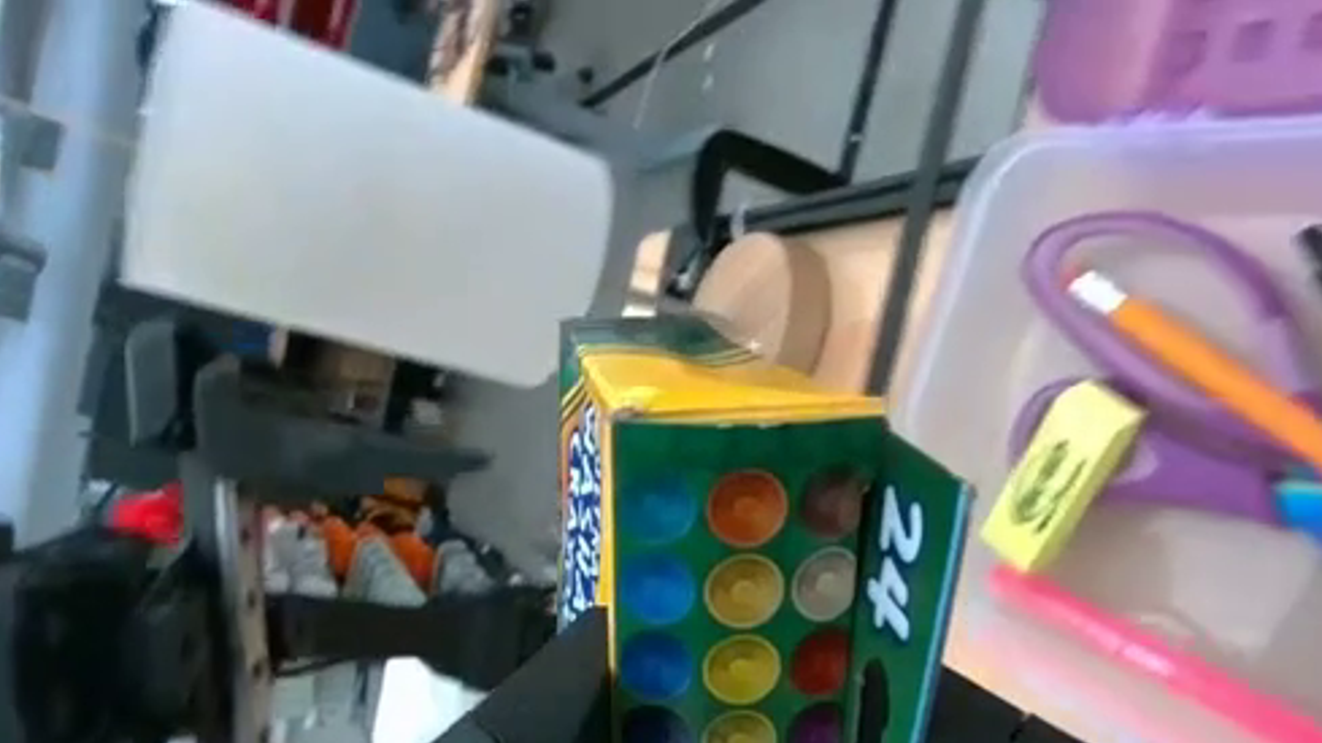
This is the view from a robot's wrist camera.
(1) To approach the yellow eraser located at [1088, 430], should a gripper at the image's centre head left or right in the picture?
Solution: right
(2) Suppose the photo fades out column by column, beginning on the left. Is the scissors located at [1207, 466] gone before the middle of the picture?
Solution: no
